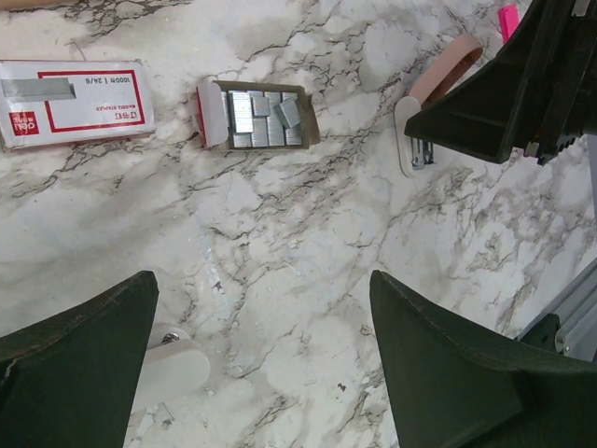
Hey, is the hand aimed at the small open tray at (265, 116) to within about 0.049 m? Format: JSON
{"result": true}
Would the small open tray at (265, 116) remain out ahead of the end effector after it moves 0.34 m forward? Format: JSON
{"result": false}
